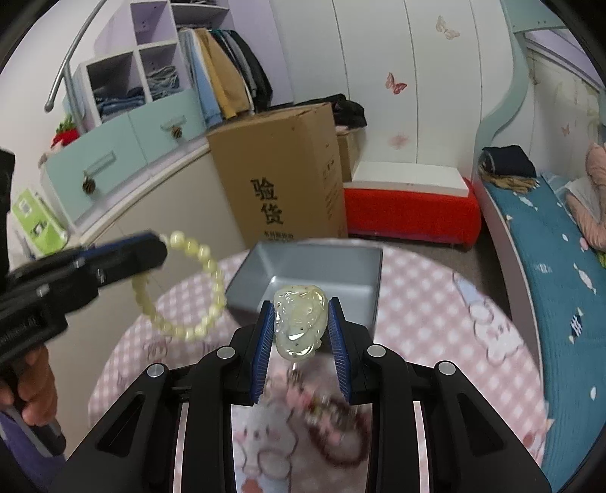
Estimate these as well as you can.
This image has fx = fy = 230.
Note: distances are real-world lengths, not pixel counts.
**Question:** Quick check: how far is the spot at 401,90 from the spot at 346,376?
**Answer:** Roughly 1442mm.

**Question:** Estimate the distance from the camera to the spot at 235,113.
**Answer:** Roughly 916mm.

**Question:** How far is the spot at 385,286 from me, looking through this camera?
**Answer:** Roughly 271mm.

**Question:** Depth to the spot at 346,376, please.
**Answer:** Roughly 72mm.

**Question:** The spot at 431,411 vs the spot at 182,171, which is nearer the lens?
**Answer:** The spot at 431,411.

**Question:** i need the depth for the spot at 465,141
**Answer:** Roughly 1018mm.

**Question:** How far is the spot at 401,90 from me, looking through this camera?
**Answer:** Roughly 992mm.

